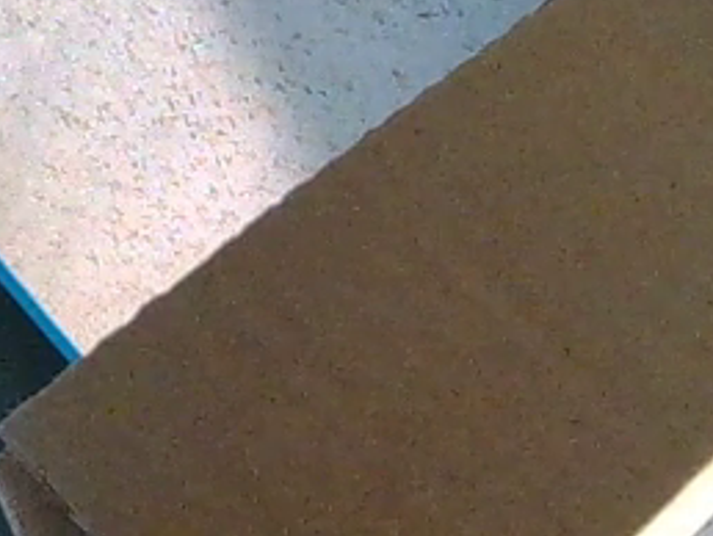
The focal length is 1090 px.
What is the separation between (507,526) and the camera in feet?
0.28

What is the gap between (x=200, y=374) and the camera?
0.09 meters

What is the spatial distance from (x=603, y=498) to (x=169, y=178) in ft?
0.99

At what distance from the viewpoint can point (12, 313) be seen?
665mm

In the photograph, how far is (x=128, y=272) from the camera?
0.46m

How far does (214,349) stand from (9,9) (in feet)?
1.05

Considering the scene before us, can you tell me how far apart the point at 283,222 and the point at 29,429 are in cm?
2.9

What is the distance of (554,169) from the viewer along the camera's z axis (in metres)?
0.10

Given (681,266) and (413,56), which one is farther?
(413,56)

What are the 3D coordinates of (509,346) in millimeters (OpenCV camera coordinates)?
(13, 7, 93)

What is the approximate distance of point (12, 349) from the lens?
660mm

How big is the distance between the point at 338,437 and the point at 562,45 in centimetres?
4.7

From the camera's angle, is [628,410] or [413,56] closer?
[628,410]

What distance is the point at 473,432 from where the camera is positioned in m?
0.09

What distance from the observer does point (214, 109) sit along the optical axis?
0.32 meters

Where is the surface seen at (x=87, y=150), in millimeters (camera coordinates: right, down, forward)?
(-102, -44, 408)

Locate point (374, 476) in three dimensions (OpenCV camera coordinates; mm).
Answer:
(1, 17, 87)

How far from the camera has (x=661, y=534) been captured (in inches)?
3.88

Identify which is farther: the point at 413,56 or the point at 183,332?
the point at 413,56

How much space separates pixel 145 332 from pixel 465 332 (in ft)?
0.09
